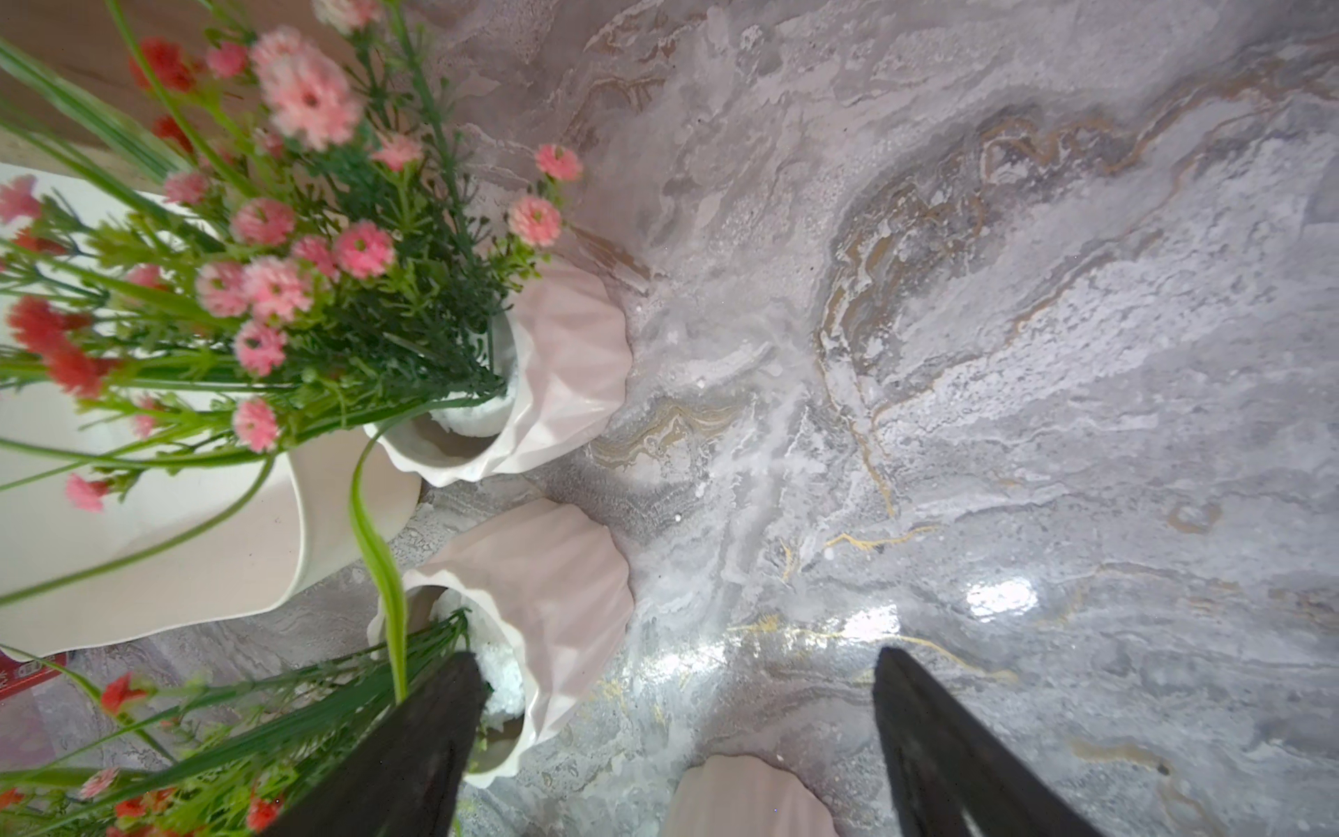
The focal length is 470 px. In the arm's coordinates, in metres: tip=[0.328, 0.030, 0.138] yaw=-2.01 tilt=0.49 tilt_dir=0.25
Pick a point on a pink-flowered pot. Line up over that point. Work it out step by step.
Pink-flowered pot: pixel (566, 378)
Spot straight below the gripper: (763, 502)
Offset right in the picture ≈ -0.065 m
Offset up in the picture ≈ 0.054 m
Picture right, in the arm's axes = (cos(yaw), sin(yaw)) = (cos(-2.01), sin(-2.01)) = (-0.425, -0.905)
Picture up, in the arm's axes = (-sin(yaw), cos(yaw)) = (0.905, -0.425)
Move = offset right · picture right + offset up · picture up = -0.065 · (-0.425, -0.905) + 0.054 · (0.905, -0.425) = (0.076, 0.036) m
Goal = tip + move = (0.328, 0.030) + (0.076, 0.036) = (0.404, 0.066) m
Length of the move = √(0.076² + 0.036²) = 0.084 m
Lined up before the move (within 0.02 m)? 0.084 ≥ 0.02, so no
